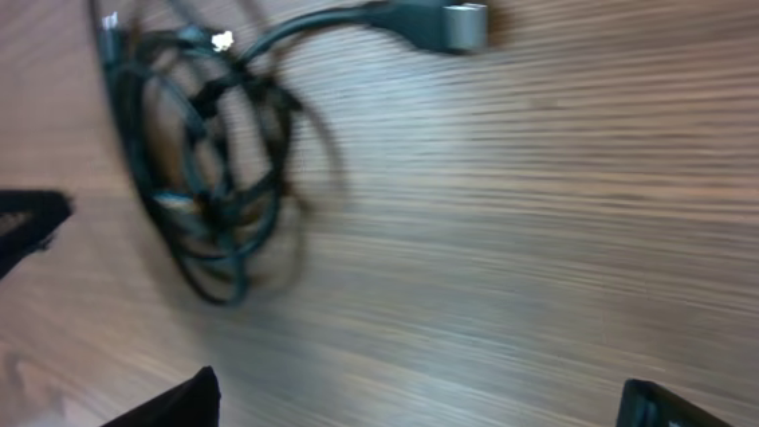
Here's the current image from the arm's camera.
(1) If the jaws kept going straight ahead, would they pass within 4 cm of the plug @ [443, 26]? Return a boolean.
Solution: False
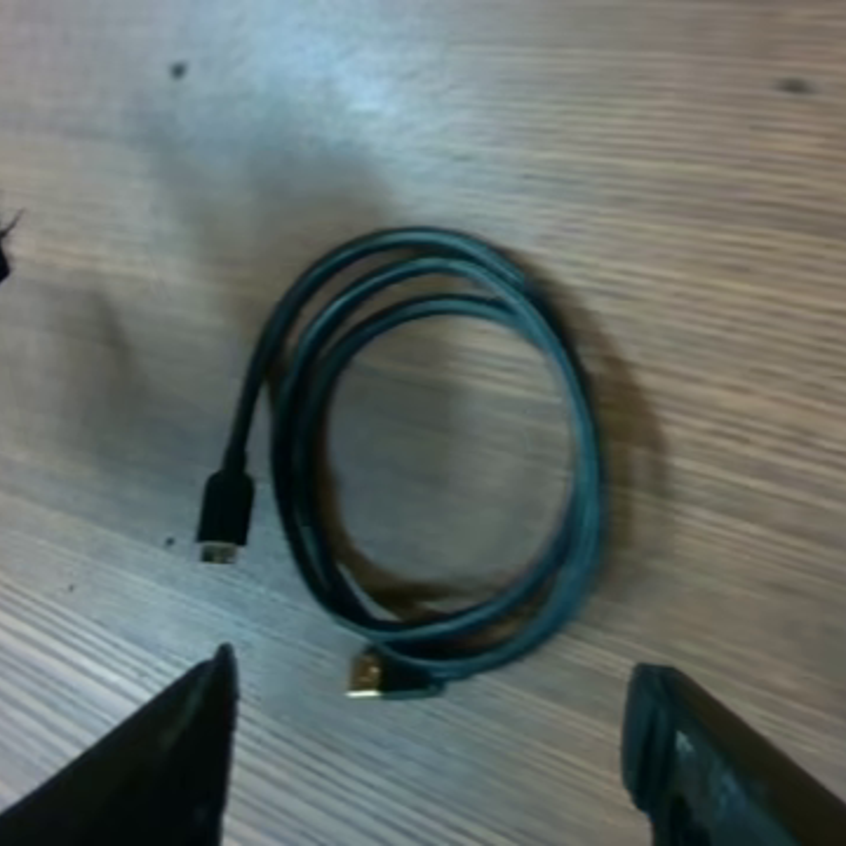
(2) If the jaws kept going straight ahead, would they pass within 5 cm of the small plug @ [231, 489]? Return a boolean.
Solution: False
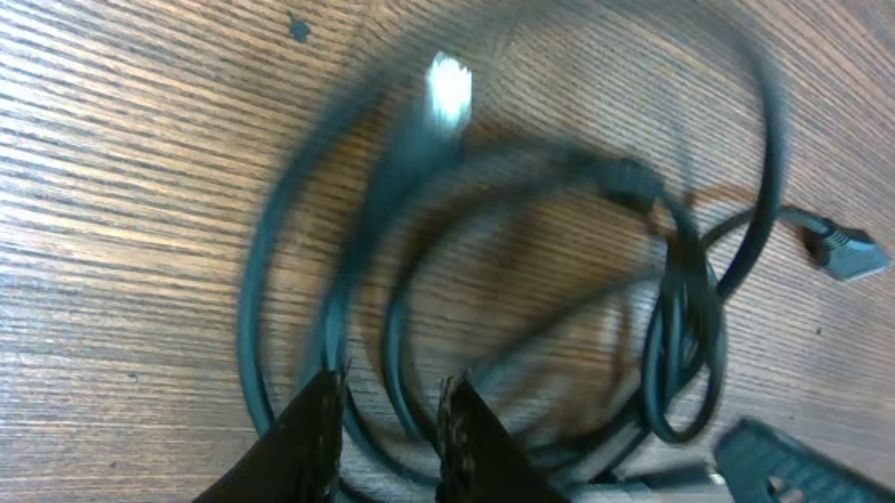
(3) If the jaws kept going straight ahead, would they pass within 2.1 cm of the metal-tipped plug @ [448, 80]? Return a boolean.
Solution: False
